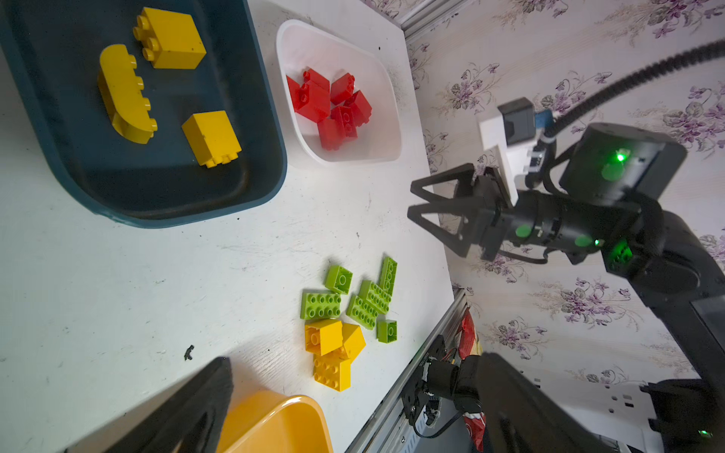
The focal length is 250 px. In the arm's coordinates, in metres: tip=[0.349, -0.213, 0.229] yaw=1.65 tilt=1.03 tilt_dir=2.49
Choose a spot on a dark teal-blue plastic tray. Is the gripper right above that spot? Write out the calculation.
Dark teal-blue plastic tray: at (164, 176)
Going straight down, the gripper lands at: (185, 318)
Offset right in the image ≈ -0.035 m
Offset up in the image ≈ 0.120 m
Image right, in the arm's axes = (cos(yaw), sin(yaw)) = (cos(1.65), sin(1.65)) = (-0.079, 0.997)
Image up, in the arm's axes = (-sin(yaw), cos(yaw)) = (-0.997, -0.079)
Move = offset right · image right + offset up · image up = -0.035 · (-0.079, 0.997) + 0.120 · (-0.997, -0.079) = (-0.117, -0.044) m
Target = tip + move = (0.349, -0.213) + (-0.117, -0.044) = (0.232, -0.257) m
Length of the move = √((-0.117)² + (-0.044)²) = 0.125 m
Lined up (within 0.02 m)? 0.125 ≥ 0.02, so no
